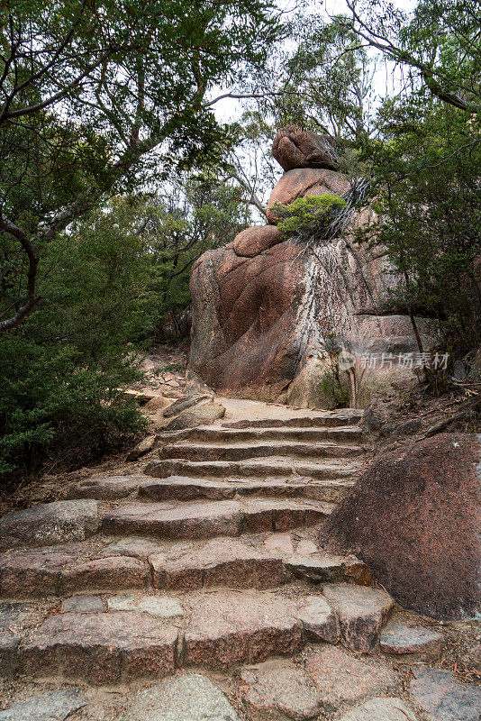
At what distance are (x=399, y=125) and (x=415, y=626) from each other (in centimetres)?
471

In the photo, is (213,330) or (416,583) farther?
(213,330)

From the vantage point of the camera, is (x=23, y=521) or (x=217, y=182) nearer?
(x=23, y=521)

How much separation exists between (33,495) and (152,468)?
1.13 meters

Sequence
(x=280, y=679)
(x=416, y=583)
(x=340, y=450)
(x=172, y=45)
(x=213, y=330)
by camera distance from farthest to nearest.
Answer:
(x=213, y=330)
(x=340, y=450)
(x=172, y=45)
(x=416, y=583)
(x=280, y=679)

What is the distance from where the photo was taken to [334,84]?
5793 millimetres

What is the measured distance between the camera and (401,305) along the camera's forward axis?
20.3 ft

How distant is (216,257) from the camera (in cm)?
1138

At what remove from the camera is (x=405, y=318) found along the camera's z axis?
7043 mm

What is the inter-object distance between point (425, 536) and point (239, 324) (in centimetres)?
795

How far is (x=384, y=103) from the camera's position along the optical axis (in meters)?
4.71

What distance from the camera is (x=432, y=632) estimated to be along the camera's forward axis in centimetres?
217

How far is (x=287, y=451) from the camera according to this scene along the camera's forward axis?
4.46 m

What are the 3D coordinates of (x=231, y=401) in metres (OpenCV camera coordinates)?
(-0.18, 0.79, 8.37)

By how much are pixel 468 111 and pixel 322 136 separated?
9465mm

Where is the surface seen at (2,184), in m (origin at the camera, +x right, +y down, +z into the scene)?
(-2.01, -1.49, 3.65)

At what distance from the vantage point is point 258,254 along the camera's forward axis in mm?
10266

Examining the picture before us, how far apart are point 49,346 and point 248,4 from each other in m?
3.51

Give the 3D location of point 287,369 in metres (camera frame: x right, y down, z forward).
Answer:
(0.89, 0.16, 8.11)

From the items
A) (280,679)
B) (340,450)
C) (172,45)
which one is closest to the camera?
(280,679)

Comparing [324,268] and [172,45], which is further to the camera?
[324,268]

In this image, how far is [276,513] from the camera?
3.16 m

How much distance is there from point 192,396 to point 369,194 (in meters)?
4.08
